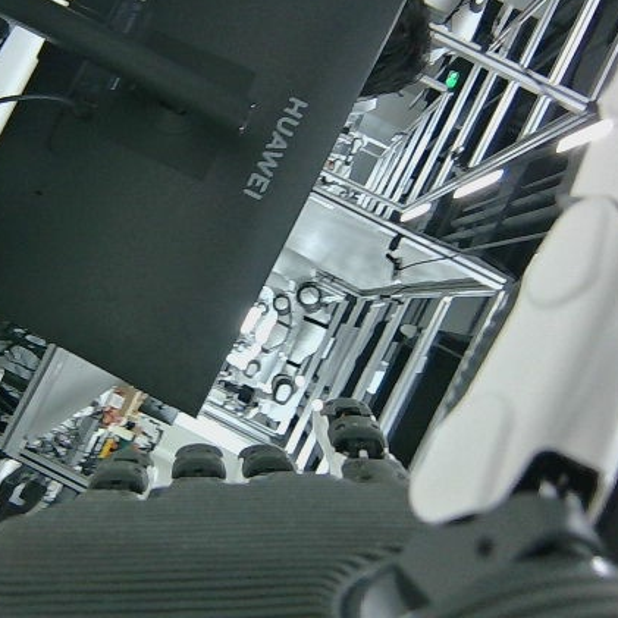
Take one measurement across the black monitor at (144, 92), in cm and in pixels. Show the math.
Physical size: about 31.0 cm
Edge pixels: (50, 45), (314, 177)
Size in the image = sqrt((314 - 50)^2 + (177 - 45)^2) = 295 px
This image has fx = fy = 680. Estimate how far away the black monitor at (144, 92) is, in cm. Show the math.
Distance = focal length * physical size / size in the image = 680 * 31.0 / 295 = 71.5 cm
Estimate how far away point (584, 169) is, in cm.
9.2
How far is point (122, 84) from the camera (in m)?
0.690
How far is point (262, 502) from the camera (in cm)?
10.7
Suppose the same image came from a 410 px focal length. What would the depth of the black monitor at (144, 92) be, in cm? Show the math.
Distance = focal length * physical size / size in the image = 410 * 31.0 / 295 = 43.1 cm
